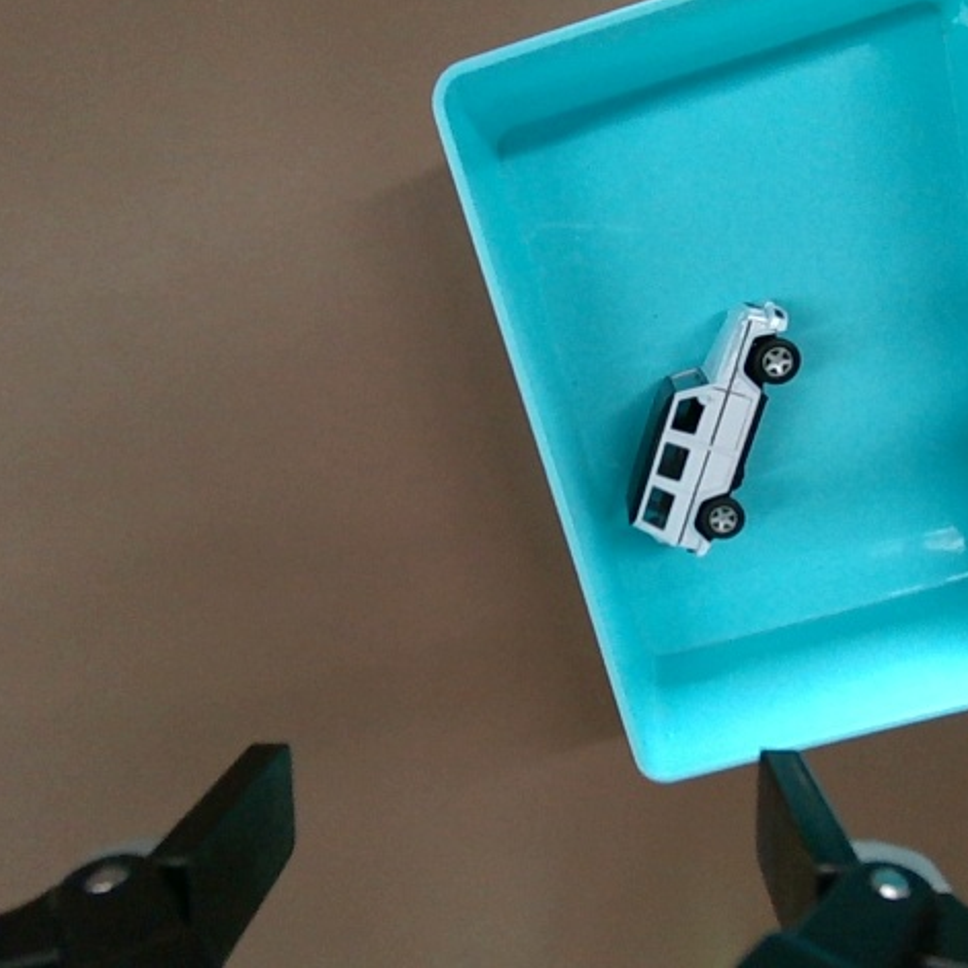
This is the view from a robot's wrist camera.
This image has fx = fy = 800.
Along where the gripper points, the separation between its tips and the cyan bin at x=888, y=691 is 22 centimeters.
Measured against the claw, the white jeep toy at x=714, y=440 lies right.
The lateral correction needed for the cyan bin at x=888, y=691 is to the right.
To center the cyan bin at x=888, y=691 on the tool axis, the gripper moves 16 centimeters to the right and 7 centimeters down.
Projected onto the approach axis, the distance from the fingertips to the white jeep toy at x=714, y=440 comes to 23 centimeters.
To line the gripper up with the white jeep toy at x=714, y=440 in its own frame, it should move 8 centimeters to the right and 5 centimeters up.
